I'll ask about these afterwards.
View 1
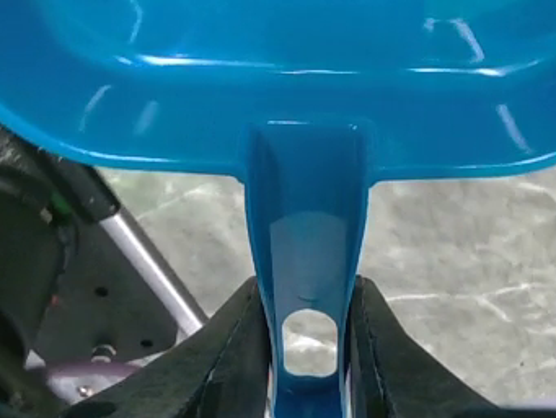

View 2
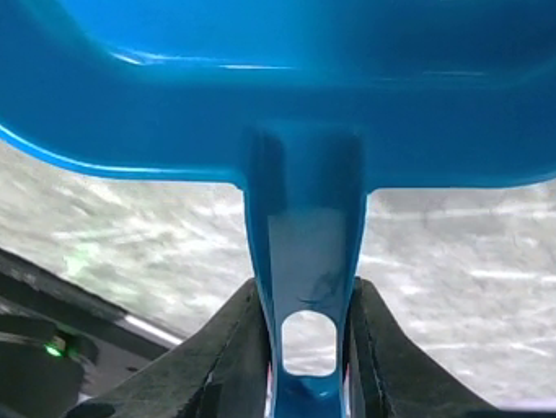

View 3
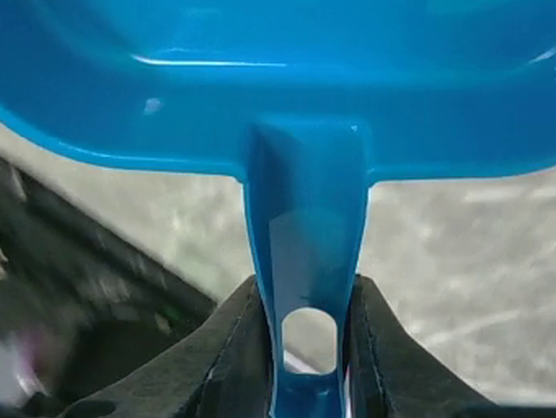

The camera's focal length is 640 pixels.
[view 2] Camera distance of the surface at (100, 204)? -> approximately 21 centimetres
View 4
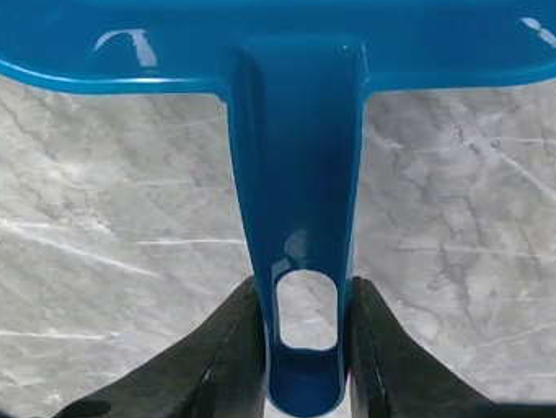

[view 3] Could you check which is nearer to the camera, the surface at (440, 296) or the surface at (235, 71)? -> the surface at (235, 71)
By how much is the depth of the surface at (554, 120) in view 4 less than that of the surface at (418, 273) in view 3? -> 17 centimetres
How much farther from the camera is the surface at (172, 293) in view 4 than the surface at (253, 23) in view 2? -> 8 centimetres
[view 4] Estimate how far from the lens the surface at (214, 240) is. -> approximately 18 centimetres
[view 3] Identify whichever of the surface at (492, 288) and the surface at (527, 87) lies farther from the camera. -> the surface at (492, 288)
